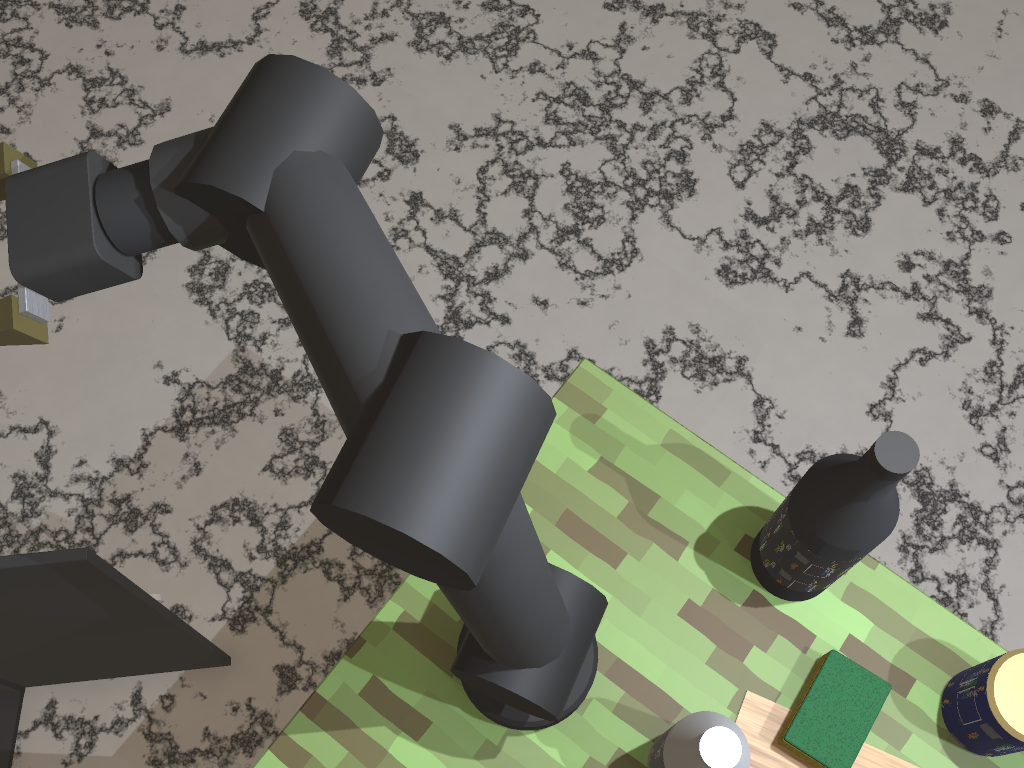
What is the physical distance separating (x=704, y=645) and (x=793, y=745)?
0.367 feet

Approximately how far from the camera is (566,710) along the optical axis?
97.6 centimetres

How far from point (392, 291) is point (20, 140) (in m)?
1.970

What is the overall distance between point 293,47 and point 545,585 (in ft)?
6.252

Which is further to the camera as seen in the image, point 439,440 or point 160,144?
point 160,144

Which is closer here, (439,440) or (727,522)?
(439,440)

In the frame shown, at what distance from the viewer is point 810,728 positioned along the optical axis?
3.193 feet

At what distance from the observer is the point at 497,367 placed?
1.877ft

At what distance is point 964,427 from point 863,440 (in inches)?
7.35

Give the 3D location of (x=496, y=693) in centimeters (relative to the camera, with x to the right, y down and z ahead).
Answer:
(-1.2, 23.9, 90.9)

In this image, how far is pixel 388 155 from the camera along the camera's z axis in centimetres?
231.6

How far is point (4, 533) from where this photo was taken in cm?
202.2

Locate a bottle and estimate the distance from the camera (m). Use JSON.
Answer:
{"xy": [832, 518], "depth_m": 0.861}

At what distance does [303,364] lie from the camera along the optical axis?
2146 mm

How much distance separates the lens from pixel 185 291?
86.59 inches

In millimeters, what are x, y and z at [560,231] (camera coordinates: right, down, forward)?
(93, -292, 2256)

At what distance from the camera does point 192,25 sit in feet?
7.970

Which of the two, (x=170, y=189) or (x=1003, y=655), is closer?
(x=170, y=189)
